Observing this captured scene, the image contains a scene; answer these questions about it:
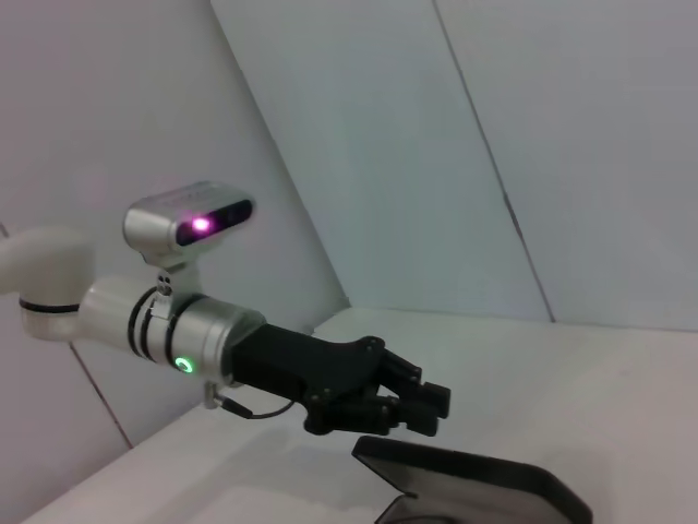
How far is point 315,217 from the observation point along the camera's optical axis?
1020mm

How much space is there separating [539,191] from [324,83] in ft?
1.082

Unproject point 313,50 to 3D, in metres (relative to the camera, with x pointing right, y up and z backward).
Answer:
(-0.054, 0.268, -0.837)

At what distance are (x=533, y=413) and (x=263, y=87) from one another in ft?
2.008

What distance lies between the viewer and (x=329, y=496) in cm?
58.9

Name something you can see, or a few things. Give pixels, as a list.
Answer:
- lid (469, 480)

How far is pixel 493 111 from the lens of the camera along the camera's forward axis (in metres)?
0.665

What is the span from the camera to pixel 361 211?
917 millimetres

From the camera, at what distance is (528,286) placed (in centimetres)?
73.7

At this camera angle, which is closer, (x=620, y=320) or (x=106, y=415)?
(x=620, y=320)

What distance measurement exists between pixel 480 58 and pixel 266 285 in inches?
21.13

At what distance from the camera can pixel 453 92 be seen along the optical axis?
0.691 metres

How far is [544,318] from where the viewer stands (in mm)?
740

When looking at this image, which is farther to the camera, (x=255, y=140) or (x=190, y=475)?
(x=255, y=140)

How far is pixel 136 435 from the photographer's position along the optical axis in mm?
956

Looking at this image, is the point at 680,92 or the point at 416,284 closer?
the point at 680,92

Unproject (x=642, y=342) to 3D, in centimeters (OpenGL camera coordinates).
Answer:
(27.3, -7.5, -63.6)

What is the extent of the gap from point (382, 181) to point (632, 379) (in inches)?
15.51
